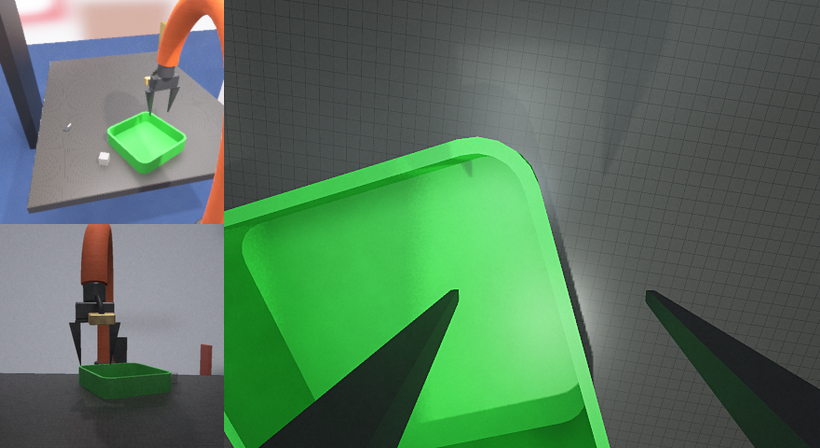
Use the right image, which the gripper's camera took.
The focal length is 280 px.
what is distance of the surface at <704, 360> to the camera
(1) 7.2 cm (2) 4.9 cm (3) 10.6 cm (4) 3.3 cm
(1)
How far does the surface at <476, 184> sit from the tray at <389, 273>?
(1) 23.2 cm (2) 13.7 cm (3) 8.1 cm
(3)
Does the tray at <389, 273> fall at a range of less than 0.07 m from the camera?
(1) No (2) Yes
(1)
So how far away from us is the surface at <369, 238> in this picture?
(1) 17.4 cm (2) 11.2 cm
(1)
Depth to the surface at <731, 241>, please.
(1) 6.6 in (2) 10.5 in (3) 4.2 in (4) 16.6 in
(1)
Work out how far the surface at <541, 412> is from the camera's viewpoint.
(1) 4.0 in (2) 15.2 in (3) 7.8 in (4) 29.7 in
(3)
